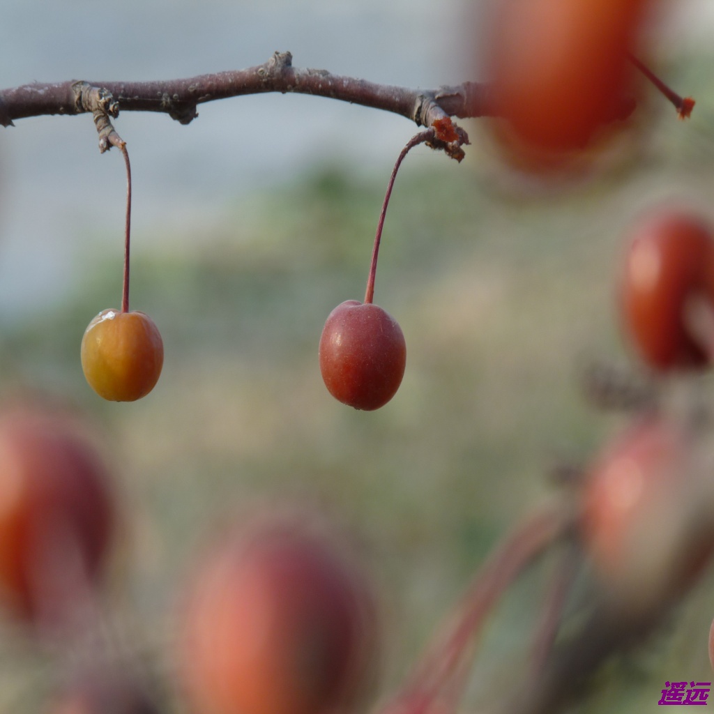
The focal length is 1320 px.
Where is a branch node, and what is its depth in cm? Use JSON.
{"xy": [98, 111], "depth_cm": 16.4}
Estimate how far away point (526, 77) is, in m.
0.121
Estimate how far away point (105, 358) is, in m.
0.151
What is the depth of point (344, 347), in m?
0.151
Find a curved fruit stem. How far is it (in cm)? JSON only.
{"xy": [383, 213], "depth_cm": 16.1}
